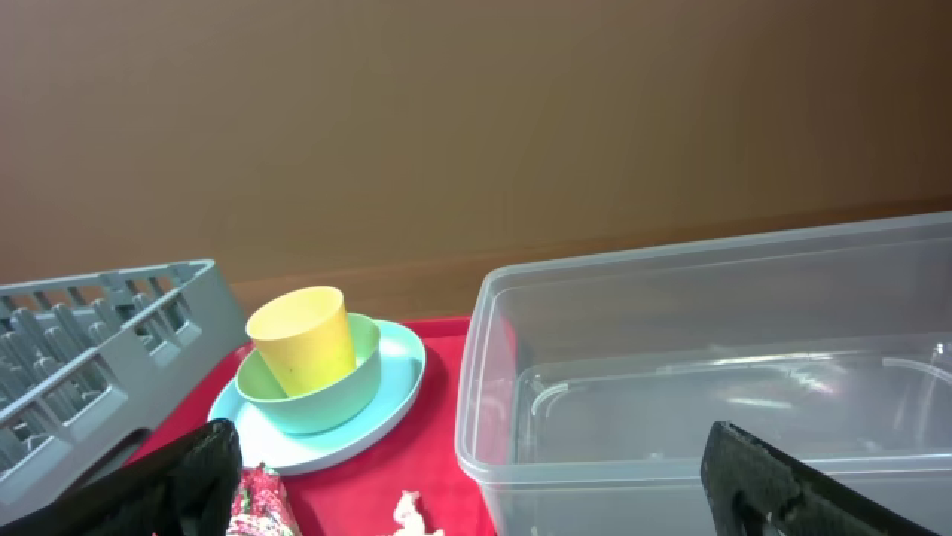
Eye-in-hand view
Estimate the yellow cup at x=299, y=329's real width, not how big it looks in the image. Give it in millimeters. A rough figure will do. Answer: approx. 64 mm
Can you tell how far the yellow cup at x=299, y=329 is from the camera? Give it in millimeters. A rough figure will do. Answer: approx. 352 mm
